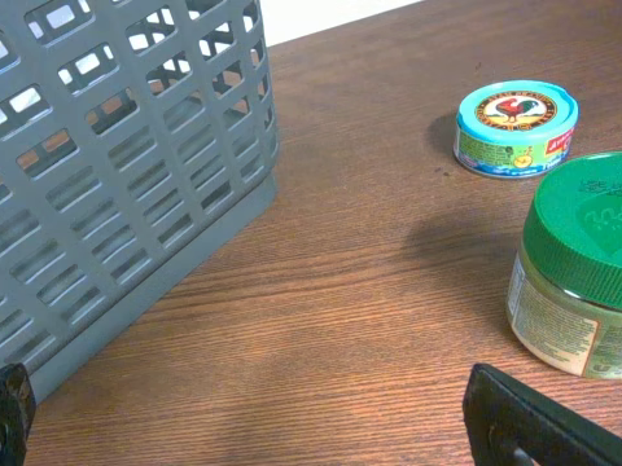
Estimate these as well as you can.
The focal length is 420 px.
Query: Would cropping away the right half of the photo leave the small round tin at (517, 114) in it?
Result: no
Query: To make the centring error on the green-lidded jar at (588, 284) worse, should the camera be rotated left or right?
Result: left
Query: Which direction, left or right, would you tug the green-lidded jar at (588, 284) to get it farther from the middle of the image?
Result: right
